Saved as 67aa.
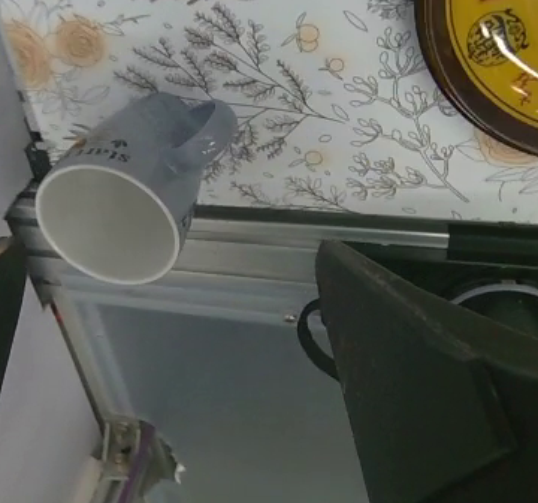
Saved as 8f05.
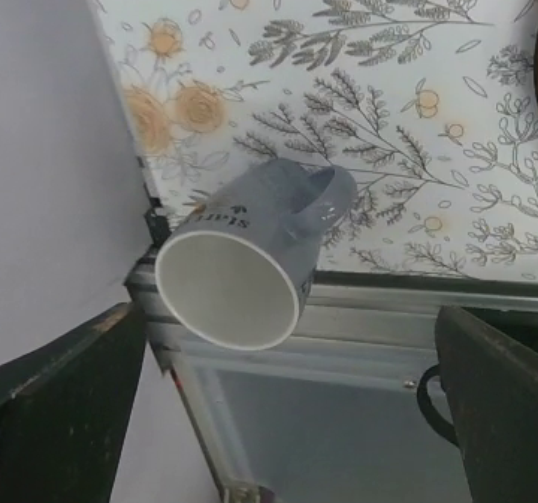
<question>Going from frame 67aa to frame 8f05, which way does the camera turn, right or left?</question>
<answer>left</answer>
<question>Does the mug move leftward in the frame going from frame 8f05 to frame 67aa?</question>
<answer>yes</answer>
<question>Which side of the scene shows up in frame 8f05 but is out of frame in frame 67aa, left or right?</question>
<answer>left</answer>
